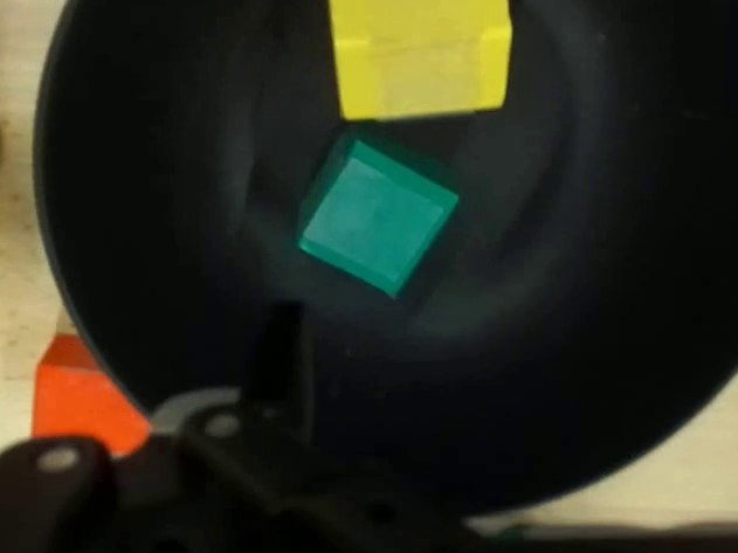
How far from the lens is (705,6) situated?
7.75 inches

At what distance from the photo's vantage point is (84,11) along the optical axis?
171mm

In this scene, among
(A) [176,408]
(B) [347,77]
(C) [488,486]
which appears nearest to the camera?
(A) [176,408]

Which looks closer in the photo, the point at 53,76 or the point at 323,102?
the point at 53,76

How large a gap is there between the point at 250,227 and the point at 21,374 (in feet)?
0.301

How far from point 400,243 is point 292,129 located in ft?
0.148

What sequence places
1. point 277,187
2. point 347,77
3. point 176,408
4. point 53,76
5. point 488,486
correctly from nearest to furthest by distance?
point 176,408 → point 53,76 → point 347,77 → point 488,486 → point 277,187

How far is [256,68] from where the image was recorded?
23.2cm

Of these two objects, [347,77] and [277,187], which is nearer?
[347,77]

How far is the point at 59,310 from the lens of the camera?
0.266 m

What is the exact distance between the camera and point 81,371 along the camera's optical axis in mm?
254

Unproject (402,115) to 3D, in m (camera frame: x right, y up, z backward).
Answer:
(0.008, 0.040, -0.212)

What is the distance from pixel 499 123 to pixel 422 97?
4.1 centimetres

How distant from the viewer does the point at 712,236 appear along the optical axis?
0.216 meters

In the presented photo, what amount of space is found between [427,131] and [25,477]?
0.165 m

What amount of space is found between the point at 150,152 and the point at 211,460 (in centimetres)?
12.6

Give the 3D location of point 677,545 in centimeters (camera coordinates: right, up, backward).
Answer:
(3.4, -2.9, -9.2)

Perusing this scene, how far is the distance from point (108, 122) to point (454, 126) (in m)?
0.095

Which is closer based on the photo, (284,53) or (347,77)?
(347,77)

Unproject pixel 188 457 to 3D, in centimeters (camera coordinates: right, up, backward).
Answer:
(-2.3, -2.3, -11.1)

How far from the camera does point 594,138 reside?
0.243 m

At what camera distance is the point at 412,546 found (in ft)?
0.275

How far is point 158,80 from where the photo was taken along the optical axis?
209 mm
